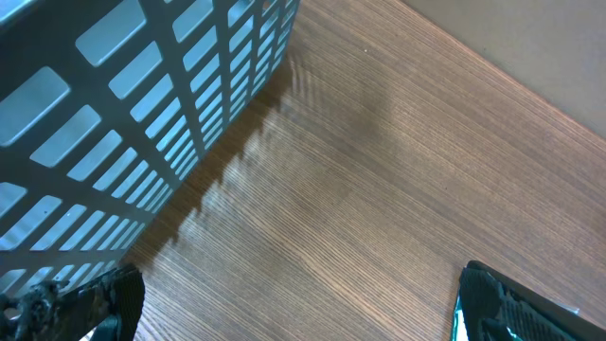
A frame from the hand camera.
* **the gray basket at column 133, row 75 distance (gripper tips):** 10 centimeters
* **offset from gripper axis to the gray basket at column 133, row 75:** 7 centimeters left and 5 centimeters up
